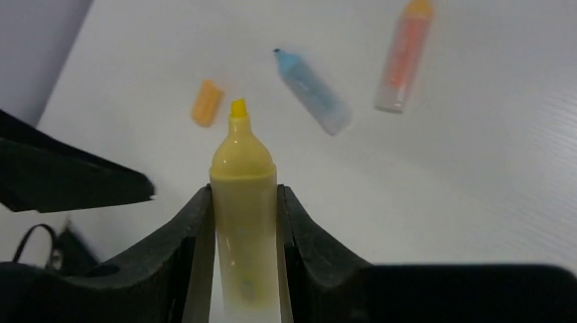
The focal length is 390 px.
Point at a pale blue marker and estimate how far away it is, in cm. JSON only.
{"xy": [322, 102], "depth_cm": 33.4}
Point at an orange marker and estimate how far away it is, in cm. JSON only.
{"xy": [412, 29], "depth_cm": 30.3}
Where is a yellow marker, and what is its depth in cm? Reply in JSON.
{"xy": [242, 167], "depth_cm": 13.1}
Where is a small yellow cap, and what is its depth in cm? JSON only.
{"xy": [242, 113], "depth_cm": 13.3}
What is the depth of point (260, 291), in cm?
15.5
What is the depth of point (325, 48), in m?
0.35
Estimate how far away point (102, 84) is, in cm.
50.7
